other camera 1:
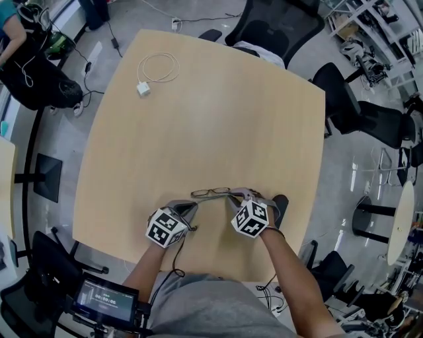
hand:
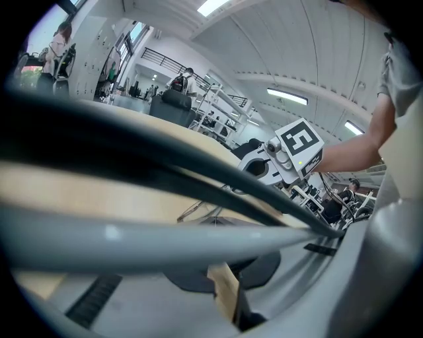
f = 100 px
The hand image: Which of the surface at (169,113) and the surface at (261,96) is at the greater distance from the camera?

the surface at (261,96)

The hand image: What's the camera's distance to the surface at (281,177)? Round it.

17 cm

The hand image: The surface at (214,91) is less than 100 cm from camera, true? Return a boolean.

false

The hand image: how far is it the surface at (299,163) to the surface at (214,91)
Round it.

357 cm

